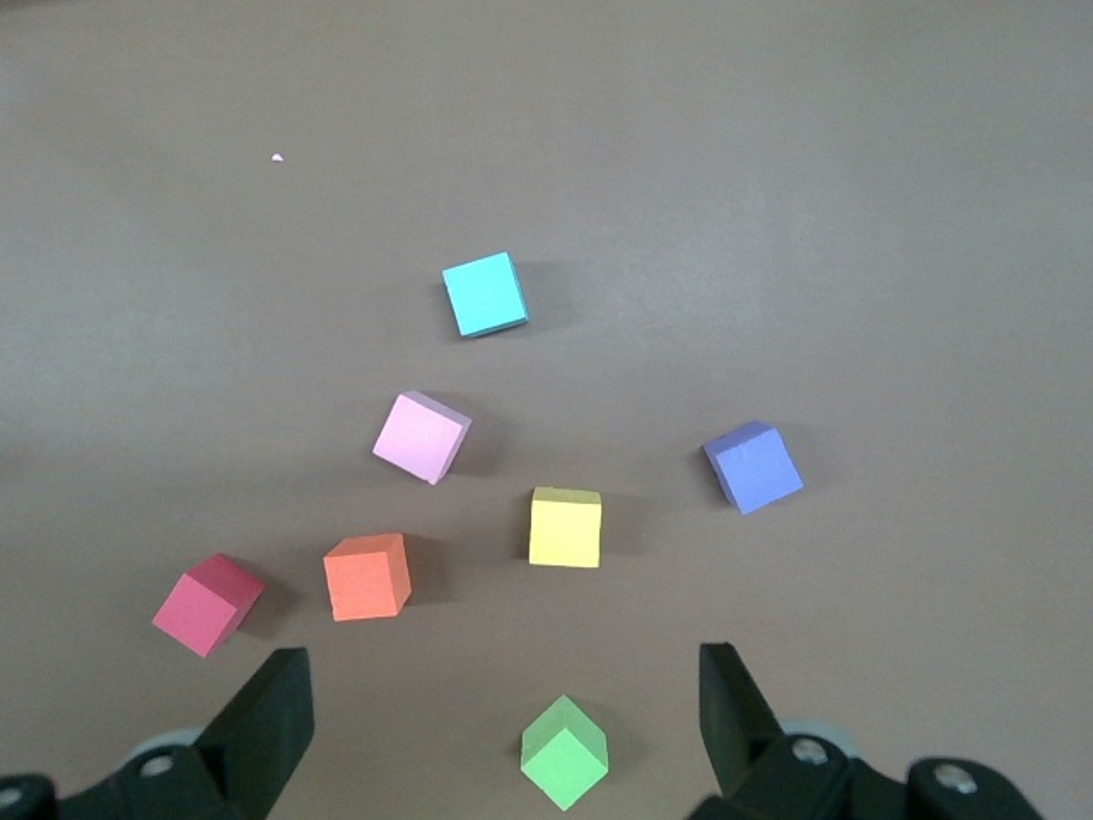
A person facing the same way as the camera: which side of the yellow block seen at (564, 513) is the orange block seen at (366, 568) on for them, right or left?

left

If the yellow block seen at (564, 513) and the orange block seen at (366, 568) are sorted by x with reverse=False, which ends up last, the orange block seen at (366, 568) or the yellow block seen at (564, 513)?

the yellow block

